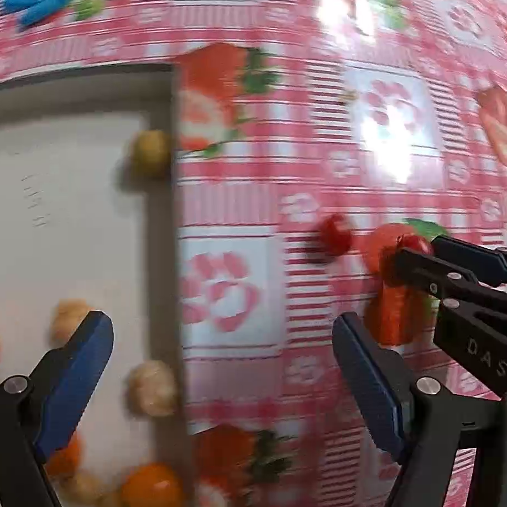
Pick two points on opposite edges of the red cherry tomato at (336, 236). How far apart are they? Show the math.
True span ≈ 2.3 cm
Endpoints: (329, 215), (342, 254)
Span in pixels = √((342 - 329)² + (254 - 215)²) = 41 px
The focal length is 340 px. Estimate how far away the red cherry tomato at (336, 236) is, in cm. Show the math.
Depth = focal length × true span / span in pixels = 340 × 2.3 / 41 = 19.1 cm
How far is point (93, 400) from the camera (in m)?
0.169
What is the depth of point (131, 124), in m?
0.199
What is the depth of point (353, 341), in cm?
9.6
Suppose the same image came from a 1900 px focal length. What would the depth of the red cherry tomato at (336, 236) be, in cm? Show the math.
Depth = focal length × true span / span in pixels = 1900 × 2.3 / 41 = 106.6 cm
